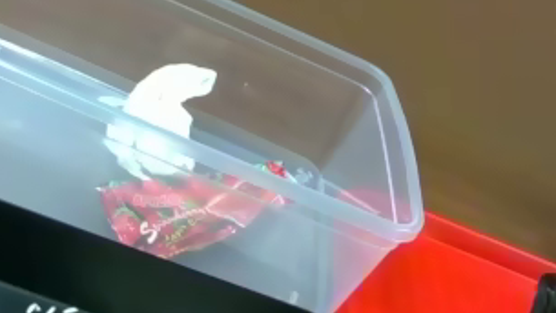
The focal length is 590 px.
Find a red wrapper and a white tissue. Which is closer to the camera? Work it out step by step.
Red wrapper: pixel (175, 215), depth ≈ 27.6 cm
White tissue: pixel (179, 82), depth ≈ 38.0 cm
Depths: 27.6 < 38.0
Closer: red wrapper
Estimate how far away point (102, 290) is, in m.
0.279
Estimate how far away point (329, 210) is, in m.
0.260
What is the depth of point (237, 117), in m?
0.445
